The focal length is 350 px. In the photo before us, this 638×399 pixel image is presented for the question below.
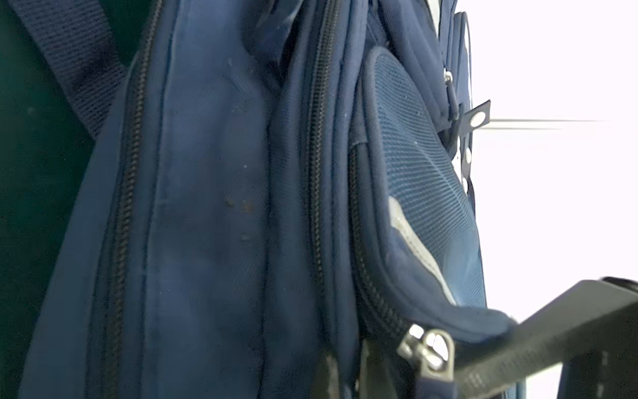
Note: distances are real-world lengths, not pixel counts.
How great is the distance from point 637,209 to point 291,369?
867mm

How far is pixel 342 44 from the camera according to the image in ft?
0.340

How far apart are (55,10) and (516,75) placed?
2.736ft

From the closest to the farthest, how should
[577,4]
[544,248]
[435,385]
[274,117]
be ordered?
[435,385], [274,117], [577,4], [544,248]

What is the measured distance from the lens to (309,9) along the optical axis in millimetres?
107

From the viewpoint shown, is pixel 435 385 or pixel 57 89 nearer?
pixel 435 385

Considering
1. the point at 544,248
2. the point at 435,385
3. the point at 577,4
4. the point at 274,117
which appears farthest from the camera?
the point at 544,248

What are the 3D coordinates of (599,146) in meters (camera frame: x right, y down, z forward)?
(0.629, -0.110, 0.724)

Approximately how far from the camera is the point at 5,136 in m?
0.106

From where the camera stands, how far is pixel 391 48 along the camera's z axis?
0.164 metres

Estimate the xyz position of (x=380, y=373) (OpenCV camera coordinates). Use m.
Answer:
(0.016, 0.040, 0.088)

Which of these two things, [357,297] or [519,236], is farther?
[519,236]

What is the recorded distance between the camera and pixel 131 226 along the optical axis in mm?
94

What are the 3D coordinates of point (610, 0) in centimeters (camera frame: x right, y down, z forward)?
(48.9, -31.2, 52.5)

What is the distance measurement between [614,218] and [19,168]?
912 mm

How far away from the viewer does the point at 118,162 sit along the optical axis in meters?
0.095

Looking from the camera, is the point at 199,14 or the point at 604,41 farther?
the point at 604,41

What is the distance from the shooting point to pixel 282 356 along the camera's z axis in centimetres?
10.7

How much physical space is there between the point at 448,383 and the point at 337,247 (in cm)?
4.2

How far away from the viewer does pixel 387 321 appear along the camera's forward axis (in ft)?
0.313

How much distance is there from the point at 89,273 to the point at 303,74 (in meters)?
0.076

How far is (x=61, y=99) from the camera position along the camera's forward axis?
114mm

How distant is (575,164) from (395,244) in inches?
33.70
